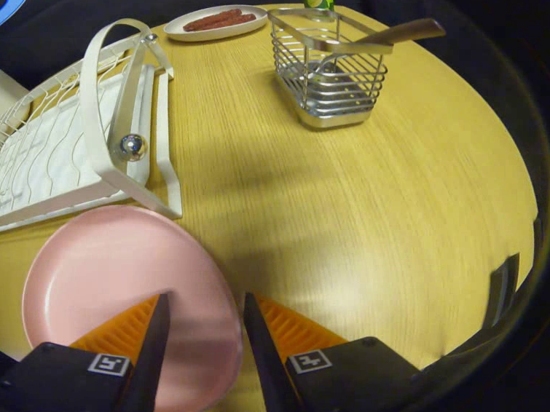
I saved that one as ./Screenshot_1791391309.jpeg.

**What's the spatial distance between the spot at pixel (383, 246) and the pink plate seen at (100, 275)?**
21.9 centimetres

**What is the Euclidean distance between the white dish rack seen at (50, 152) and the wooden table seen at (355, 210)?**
36.4 centimetres

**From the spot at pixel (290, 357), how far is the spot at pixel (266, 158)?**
16.6 centimetres

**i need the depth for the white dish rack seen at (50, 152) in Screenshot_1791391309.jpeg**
20.3 centimetres

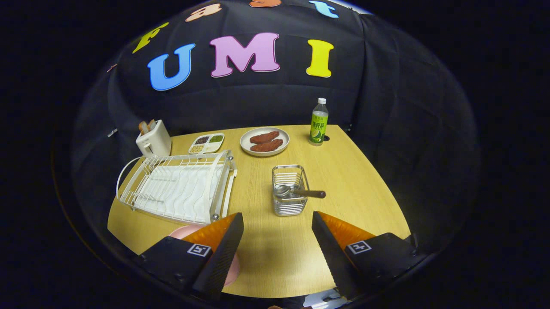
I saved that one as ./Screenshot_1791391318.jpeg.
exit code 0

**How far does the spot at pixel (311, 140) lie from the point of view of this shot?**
56.6 centimetres

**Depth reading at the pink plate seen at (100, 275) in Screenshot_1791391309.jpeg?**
14.4 centimetres

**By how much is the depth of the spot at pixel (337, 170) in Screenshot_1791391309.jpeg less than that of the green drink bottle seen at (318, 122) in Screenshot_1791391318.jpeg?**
30.3 centimetres

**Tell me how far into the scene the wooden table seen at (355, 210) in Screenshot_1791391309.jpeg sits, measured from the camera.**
17.5 centimetres

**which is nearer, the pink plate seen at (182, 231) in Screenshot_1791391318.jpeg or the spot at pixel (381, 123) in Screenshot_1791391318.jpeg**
the pink plate seen at (182, 231) in Screenshot_1791391318.jpeg

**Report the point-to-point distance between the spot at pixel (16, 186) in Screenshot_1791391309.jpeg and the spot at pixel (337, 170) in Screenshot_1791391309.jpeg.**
40.2 centimetres

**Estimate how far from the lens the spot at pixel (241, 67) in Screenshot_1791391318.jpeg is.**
53.6 centimetres

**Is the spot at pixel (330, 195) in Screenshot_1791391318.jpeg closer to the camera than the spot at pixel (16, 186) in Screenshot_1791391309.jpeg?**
no

